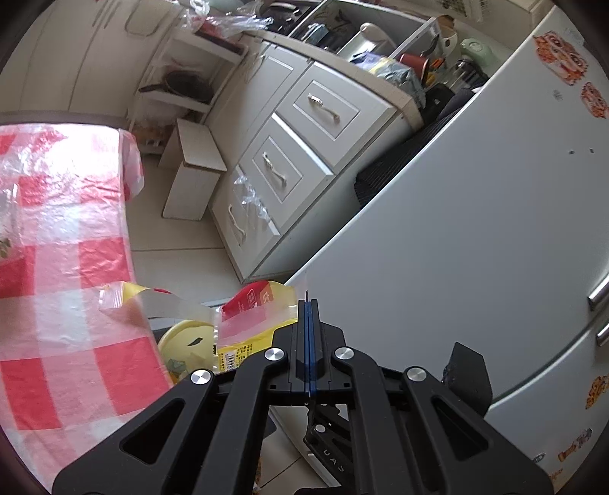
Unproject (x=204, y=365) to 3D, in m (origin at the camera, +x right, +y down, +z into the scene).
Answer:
(-0.239, 0.286, 0.486)

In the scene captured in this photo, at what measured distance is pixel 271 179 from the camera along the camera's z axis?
67.0 cm

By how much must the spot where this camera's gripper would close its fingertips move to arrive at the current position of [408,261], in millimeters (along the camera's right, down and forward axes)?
(155, -15, 187)

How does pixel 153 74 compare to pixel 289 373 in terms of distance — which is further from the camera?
pixel 153 74

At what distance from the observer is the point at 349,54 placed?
71.4 centimetres

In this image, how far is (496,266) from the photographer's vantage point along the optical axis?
0.24 m

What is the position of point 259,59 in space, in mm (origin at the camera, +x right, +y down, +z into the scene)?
(-181, -776, 722)

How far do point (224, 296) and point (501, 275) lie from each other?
771mm

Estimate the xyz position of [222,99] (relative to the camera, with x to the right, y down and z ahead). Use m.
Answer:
(-0.370, -0.681, 0.872)

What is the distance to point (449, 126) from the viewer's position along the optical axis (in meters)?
0.26

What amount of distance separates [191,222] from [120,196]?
0.68 metres

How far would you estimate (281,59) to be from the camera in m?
0.65

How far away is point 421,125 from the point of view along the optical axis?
19.85 inches

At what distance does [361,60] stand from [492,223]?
609 mm

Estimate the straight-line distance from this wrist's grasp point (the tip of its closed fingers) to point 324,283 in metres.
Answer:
0.28

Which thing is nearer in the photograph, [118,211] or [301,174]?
[118,211]

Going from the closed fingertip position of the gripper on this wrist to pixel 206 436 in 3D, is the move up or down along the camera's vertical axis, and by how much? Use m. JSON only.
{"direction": "down", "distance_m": 0.022}

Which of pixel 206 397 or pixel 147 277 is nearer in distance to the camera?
pixel 206 397

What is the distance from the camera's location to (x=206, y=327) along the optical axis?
412mm

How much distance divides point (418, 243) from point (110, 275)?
0.38 meters

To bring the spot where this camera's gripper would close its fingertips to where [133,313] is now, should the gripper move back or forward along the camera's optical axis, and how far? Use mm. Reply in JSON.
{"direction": "forward", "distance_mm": 33}

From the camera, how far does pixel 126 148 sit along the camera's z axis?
33.2cm

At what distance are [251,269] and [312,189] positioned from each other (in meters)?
0.34

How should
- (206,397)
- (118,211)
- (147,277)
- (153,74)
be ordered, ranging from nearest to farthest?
1. (206,397)
2. (118,211)
3. (147,277)
4. (153,74)

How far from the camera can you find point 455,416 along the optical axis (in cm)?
4.5

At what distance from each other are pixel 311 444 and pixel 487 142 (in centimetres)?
39.3

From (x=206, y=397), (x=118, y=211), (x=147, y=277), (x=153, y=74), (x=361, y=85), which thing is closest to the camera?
(x=206, y=397)
